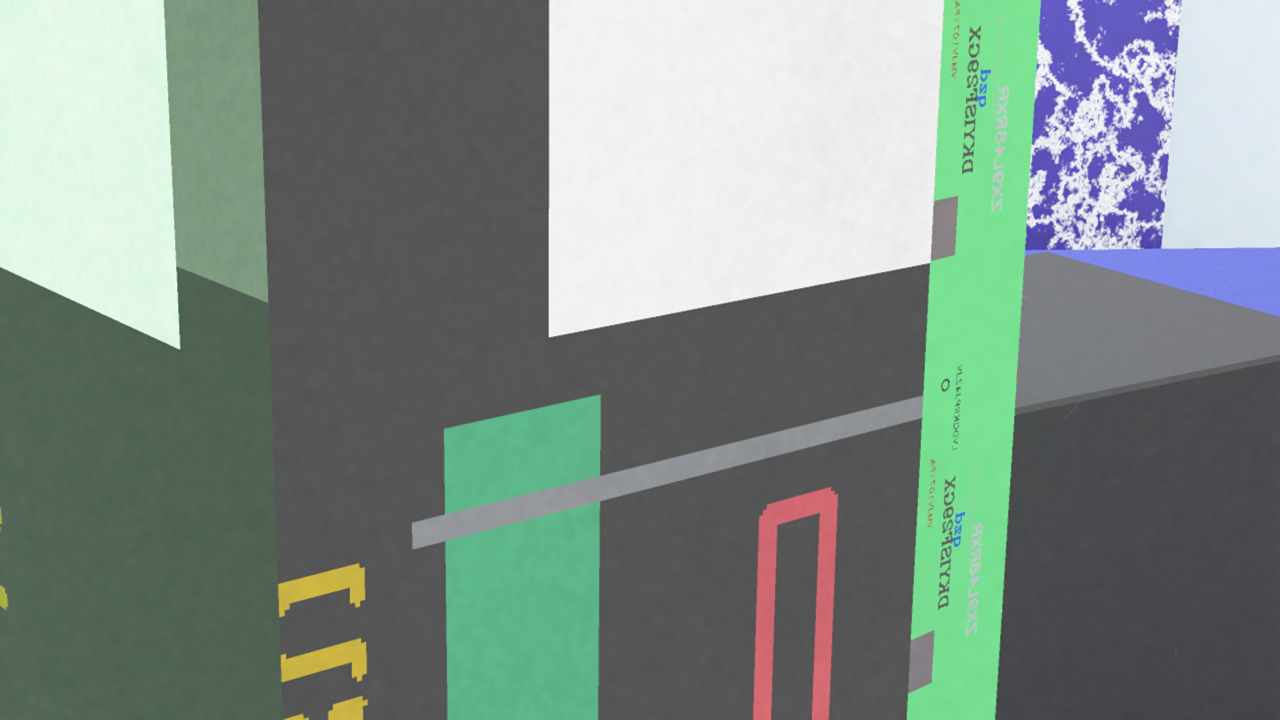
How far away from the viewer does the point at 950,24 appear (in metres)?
0.252

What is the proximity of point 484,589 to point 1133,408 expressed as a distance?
223 mm

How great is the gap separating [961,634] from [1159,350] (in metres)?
0.101

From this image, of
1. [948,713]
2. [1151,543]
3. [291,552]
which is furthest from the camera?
[1151,543]

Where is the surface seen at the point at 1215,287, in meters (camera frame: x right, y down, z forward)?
(0.189, -0.024, 0.704)

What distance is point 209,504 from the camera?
133 mm

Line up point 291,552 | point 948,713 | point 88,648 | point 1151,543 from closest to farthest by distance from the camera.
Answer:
point 291,552 → point 88,648 → point 948,713 → point 1151,543

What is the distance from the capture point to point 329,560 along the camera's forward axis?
0.130 m

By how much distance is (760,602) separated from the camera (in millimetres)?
155

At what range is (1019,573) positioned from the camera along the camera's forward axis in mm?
337

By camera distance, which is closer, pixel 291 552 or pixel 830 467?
pixel 291 552

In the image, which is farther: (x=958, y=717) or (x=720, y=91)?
(x=958, y=717)

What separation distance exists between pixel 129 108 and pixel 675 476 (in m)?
0.044

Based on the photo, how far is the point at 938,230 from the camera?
259 millimetres

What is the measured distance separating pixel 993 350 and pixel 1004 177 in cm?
2.2

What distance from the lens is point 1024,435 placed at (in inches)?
13.01

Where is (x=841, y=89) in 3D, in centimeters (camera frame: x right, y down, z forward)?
(1.4, -1.9, 14.8)

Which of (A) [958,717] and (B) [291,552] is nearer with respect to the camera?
(B) [291,552]

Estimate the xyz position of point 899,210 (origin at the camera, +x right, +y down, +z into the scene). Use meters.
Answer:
(0.019, -0.011, 0.155)

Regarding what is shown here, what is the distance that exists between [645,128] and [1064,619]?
0.226 meters

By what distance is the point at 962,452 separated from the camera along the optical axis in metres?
0.272

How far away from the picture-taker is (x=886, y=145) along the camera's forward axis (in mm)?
152

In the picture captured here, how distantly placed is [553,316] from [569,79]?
0.049 ft
